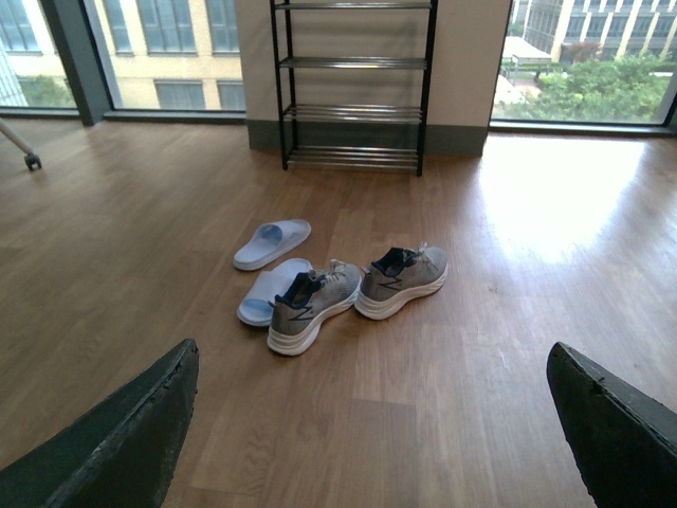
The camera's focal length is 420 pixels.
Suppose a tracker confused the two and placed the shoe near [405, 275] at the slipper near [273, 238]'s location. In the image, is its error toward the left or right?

Left

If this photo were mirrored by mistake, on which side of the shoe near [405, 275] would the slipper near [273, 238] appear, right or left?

Right

